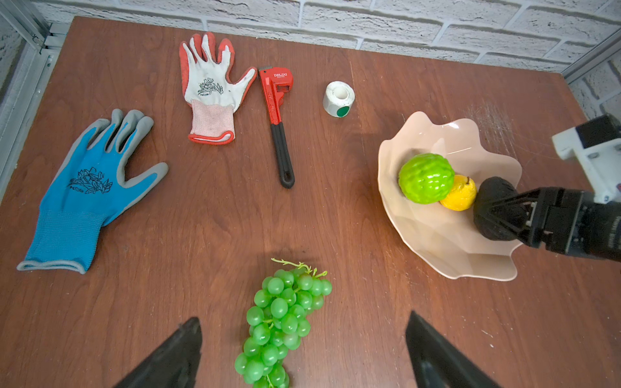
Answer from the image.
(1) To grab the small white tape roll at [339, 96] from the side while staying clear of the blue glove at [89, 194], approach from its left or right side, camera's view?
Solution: Right
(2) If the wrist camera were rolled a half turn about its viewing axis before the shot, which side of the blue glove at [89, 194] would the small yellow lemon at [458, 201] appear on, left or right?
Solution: Left
